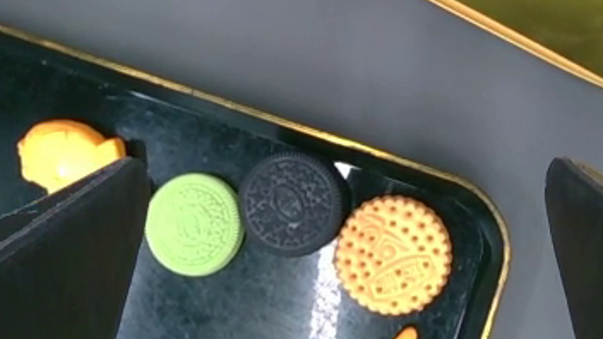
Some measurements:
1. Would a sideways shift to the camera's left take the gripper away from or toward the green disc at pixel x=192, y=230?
toward
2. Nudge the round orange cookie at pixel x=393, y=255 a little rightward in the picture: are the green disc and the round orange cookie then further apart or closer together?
further apart
